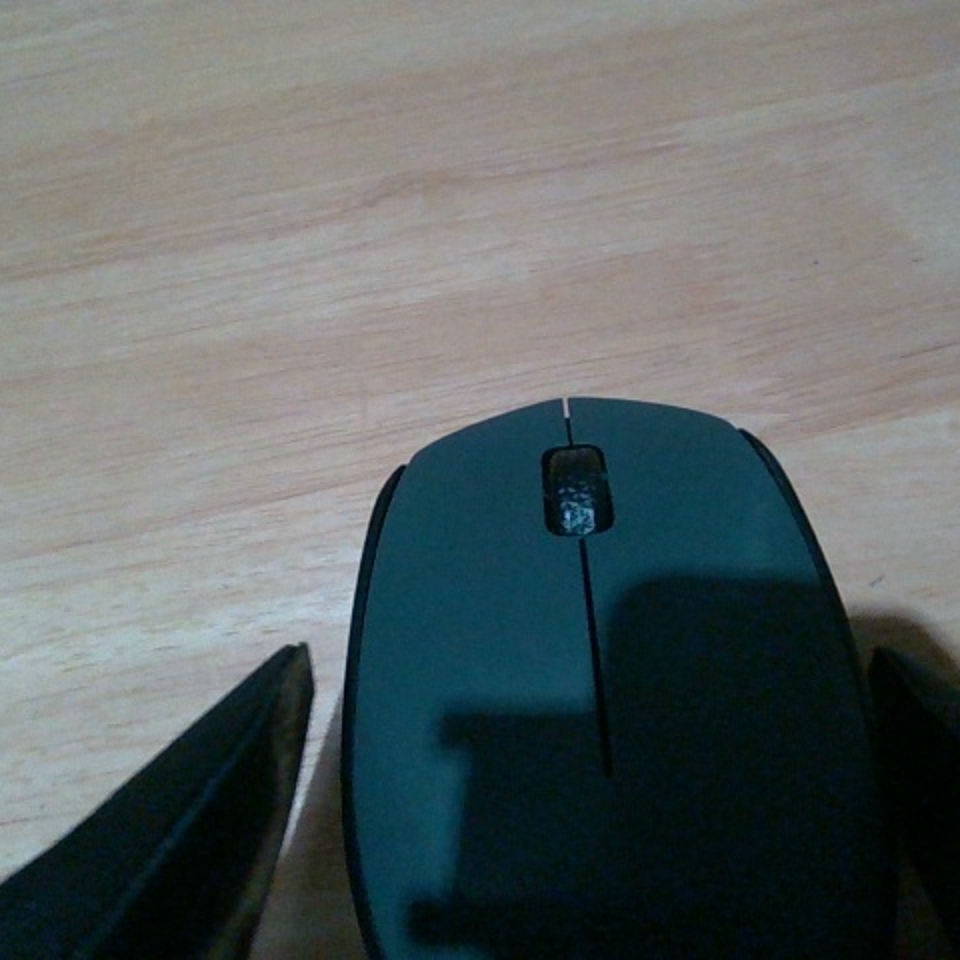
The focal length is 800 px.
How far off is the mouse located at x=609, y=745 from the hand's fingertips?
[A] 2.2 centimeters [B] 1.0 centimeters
[A] 2.2 centimeters
